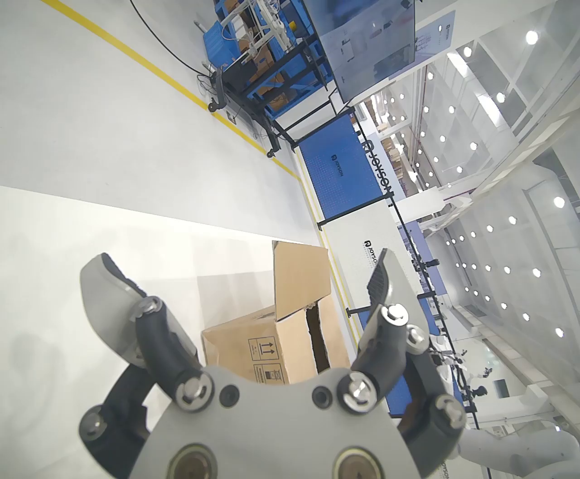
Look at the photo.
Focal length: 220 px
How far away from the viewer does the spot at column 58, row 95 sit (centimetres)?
~87.1 cm

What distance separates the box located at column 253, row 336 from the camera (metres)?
~0.326 m

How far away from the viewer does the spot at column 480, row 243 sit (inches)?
~223.6 in

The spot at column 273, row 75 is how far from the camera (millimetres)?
~2156 mm

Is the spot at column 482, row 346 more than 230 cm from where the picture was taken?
yes

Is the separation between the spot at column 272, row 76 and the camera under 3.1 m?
yes

